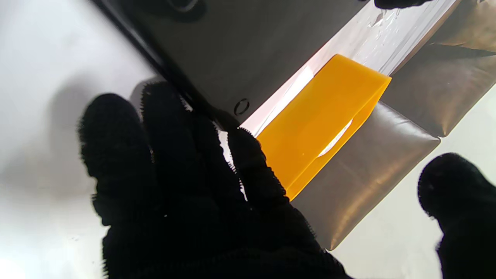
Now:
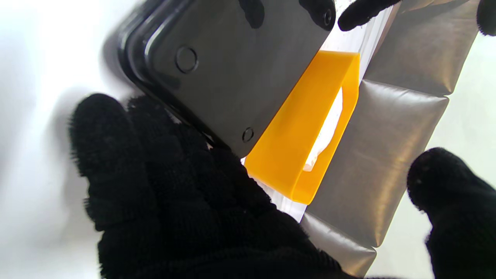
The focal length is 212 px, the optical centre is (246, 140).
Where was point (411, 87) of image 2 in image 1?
[412, 119]
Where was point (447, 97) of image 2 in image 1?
[440, 138]
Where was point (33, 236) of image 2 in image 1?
[31, 173]
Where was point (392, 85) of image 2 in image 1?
[396, 111]
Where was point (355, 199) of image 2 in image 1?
[324, 204]
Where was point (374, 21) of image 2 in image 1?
[405, 43]
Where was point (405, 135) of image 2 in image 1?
[390, 161]
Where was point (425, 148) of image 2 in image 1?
[403, 178]
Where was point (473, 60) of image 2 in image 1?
[476, 113]
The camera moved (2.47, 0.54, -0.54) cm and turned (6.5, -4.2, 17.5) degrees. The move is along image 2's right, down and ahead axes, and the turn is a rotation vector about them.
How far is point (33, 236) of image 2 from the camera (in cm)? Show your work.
Same point in image 1: (31, 173)
Lens distortion: too large to triangulate
Depth by eye ≈ 9.8 cm
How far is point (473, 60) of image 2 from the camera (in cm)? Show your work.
Same point in image 1: (476, 113)
Lens distortion: too large to triangulate
Depth by eye ≈ 46.7 cm
